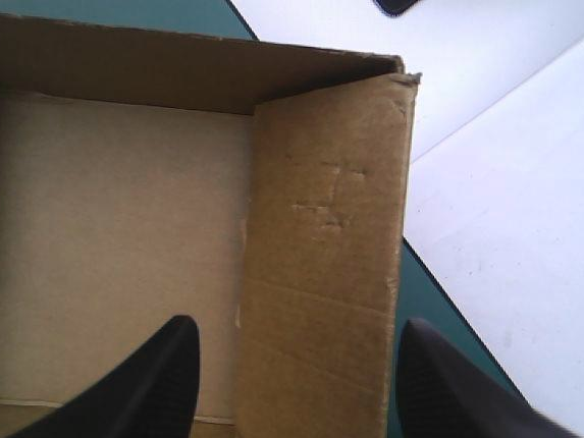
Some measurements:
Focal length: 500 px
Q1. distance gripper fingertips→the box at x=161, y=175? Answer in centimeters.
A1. 18.8 centimeters.

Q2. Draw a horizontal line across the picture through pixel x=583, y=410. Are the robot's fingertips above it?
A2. Yes.

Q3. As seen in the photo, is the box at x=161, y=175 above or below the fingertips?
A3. Above.

